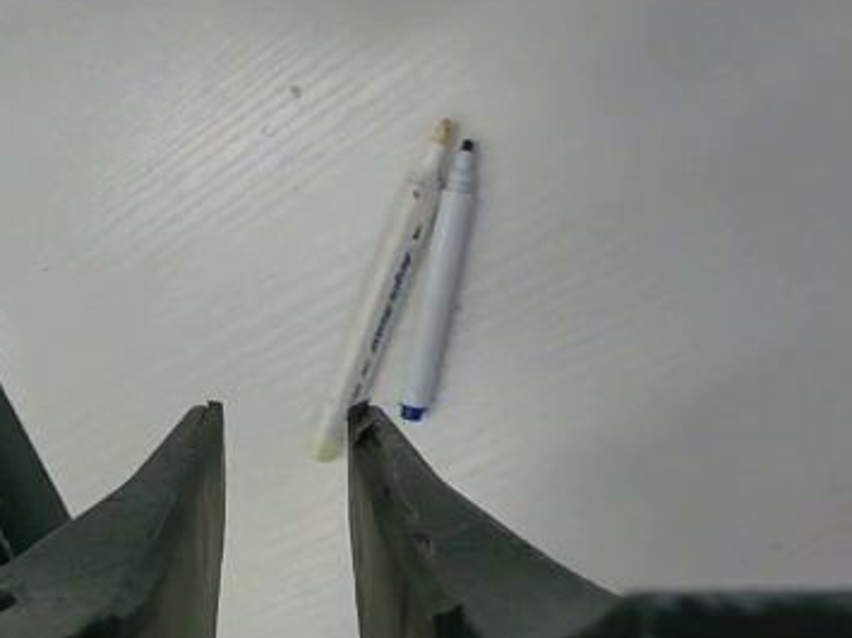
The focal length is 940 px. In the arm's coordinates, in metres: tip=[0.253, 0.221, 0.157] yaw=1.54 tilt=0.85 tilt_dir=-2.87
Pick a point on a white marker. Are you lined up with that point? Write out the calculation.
White marker: at (402, 248)
Going straight down, the gripper lands at: (438, 327)
Offset right in the picture ~ -0.012 m
Offset up in the picture ~ 0.024 m
Picture right, in the arm's axes = (cos(yaw), sin(yaw)) = (cos(1.54), sin(1.54)) = (0.031, 1.000)
Picture up, in the arm's axes = (-sin(yaw), cos(yaw)) = (-1.000, 0.031)
Move = offset right * picture right + offset up * picture up = -0.012 * (0.031, 1.000) + 0.024 * (-1.000, 0.031) = (-0.024, -0.011) m
New position = tip + move = (0.253, 0.221) + (-0.024, -0.011) = (0.229, 0.210) m
Length of the move = sqrt((-0.024)**2 + (-0.011)**2) = 0.026 m
Lined up (within 0.02 m)? 0.026 >= 0.02, so no
